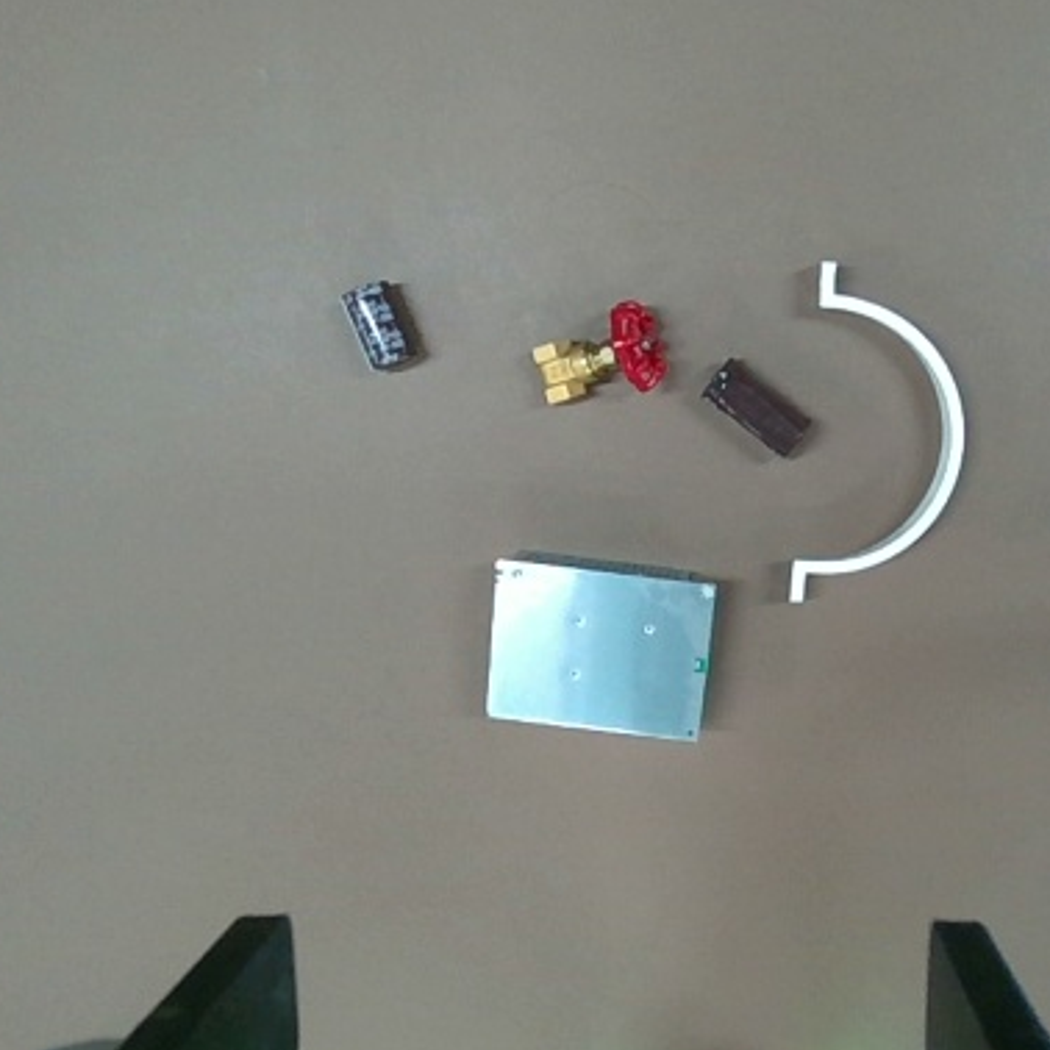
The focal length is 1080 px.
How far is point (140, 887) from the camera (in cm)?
73.1
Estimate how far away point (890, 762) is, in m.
0.686
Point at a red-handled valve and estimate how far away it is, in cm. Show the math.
Position in the image: (634, 340)
Opposite edges: (625, 300), (647, 389)
Apparent size = √((647 - 625)² + (389 - 300)²) = 92 px
True size ≈ 5.1 cm
Depth = focal length · true size / apparent size = 1080 · 5.1 / 92 = 59.9 cm
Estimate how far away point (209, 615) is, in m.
0.690
